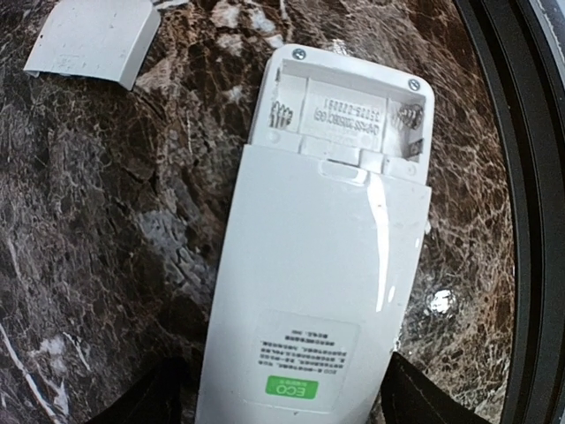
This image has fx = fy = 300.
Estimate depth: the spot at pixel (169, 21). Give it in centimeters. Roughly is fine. Roughly 9 cm from the viewpoint.
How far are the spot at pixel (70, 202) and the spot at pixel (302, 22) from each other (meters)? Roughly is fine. roughly 0.11 m
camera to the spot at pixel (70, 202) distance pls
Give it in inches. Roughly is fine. About 4 in from the camera.
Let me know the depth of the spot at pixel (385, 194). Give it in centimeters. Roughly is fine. It's 8 cm away.
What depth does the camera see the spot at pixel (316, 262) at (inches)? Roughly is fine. Around 3 in.
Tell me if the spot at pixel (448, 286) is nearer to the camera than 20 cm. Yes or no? Yes
